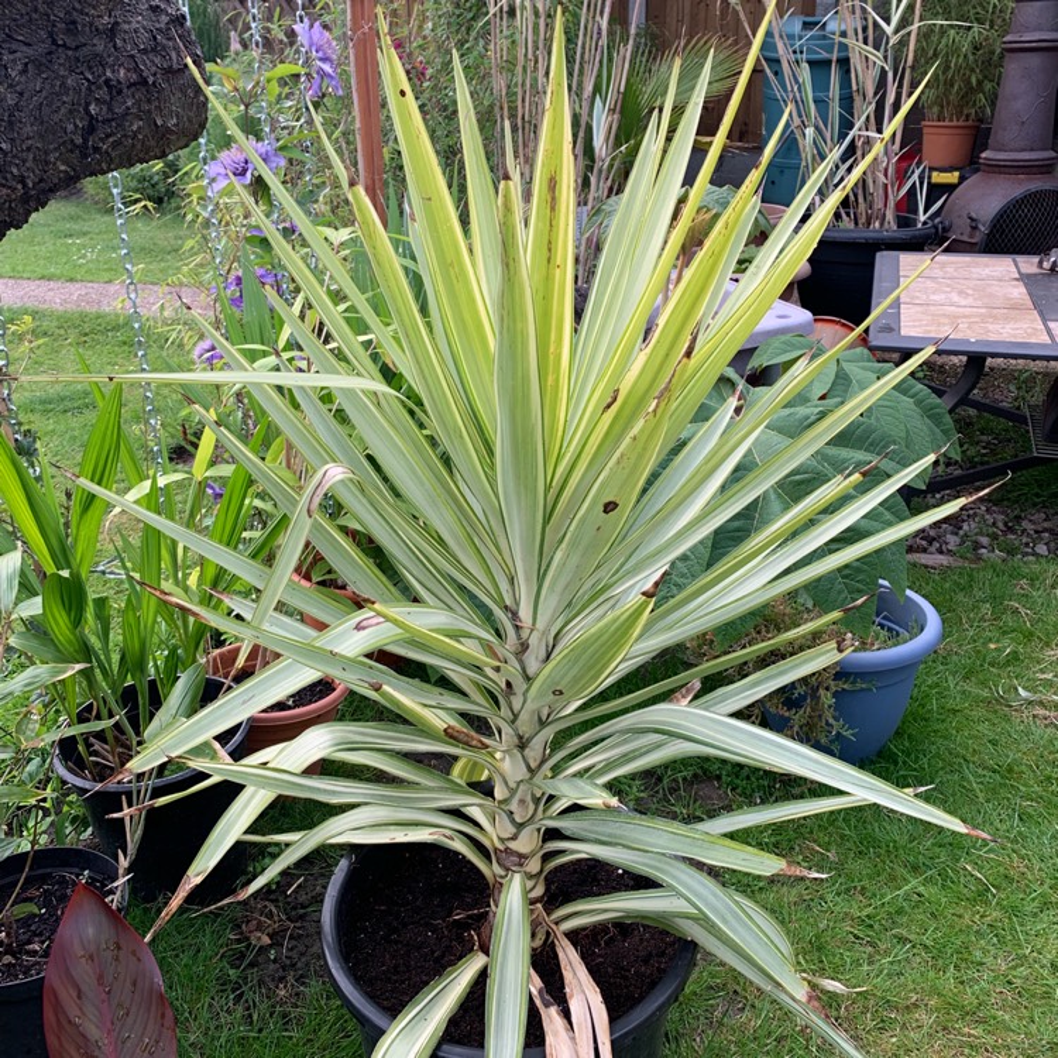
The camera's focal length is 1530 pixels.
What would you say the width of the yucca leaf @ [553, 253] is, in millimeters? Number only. 44
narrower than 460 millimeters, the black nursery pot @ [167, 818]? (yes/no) yes
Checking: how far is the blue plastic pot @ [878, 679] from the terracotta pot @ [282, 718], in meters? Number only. 0.939
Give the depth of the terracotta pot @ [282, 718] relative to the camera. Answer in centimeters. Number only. 234.9
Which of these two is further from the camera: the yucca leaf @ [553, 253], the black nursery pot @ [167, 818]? black nursery pot
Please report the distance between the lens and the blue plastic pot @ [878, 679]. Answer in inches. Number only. 96.1
